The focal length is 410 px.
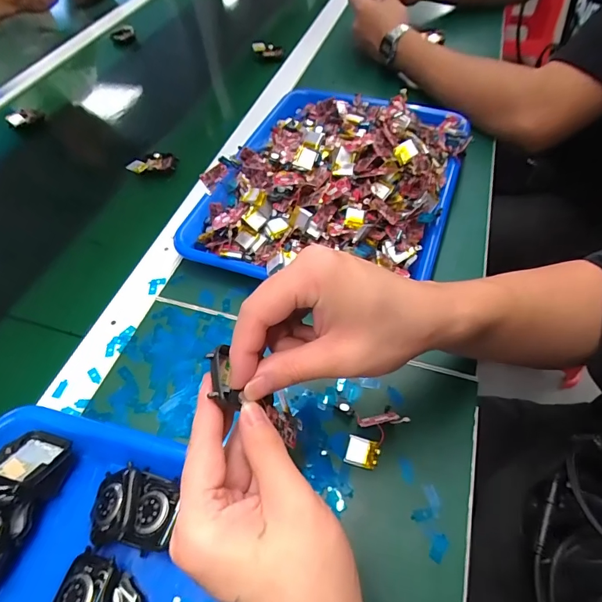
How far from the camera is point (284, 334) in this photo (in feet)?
0.82

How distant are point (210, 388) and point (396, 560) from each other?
17.1 cm

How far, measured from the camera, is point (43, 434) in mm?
301

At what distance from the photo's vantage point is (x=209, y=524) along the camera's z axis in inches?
7.15

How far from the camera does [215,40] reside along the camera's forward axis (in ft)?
4.14

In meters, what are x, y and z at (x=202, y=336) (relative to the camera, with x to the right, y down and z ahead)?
(-0.089, 0.032, 0.372)

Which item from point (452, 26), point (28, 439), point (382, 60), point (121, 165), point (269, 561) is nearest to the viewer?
point (269, 561)

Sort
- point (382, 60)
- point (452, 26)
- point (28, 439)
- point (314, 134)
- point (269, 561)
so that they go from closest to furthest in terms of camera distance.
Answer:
point (269, 561) → point (28, 439) → point (314, 134) → point (382, 60) → point (452, 26)

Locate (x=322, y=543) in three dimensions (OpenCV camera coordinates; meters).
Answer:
(0.010, 0.108, 0.184)

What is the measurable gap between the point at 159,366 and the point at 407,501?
223 mm

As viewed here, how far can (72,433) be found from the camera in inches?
11.73

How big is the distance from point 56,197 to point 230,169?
1071 mm

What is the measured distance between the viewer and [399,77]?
0.64 m

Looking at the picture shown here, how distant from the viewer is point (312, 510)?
19.2 centimetres

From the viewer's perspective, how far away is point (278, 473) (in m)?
0.20

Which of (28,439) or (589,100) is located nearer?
(28,439)

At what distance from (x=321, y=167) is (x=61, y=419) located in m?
0.31

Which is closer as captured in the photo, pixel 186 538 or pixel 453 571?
pixel 186 538

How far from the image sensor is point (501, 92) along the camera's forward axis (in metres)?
0.50

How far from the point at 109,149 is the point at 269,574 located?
1.26 metres

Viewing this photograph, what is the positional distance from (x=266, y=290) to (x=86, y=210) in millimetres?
1316

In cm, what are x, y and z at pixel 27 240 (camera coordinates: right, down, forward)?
(-81.2, -17.8, 121.9)

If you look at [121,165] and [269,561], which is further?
[121,165]
